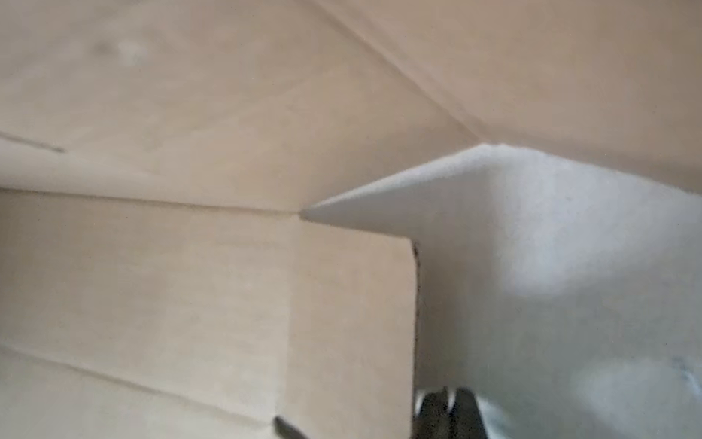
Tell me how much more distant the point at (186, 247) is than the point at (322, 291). Just about 2.3 centimeters.
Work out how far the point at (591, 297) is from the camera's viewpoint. Roughly 9.5 centimeters.
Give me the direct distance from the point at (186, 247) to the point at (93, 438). Looks like 5.9 centimeters.
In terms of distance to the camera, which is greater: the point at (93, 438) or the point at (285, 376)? The point at (93, 438) is more distant.
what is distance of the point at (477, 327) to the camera Depth: 11.0 centimeters.
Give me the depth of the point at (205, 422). 14.3 centimeters or so.
